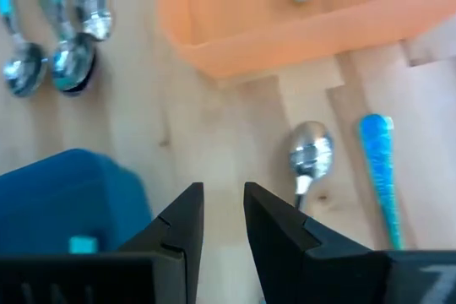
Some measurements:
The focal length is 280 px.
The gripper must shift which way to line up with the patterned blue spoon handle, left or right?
right
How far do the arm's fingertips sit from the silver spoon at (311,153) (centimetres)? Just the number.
10.2
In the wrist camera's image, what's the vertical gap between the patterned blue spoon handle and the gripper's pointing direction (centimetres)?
0.8 up
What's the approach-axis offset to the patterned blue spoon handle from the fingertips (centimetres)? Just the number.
8.3
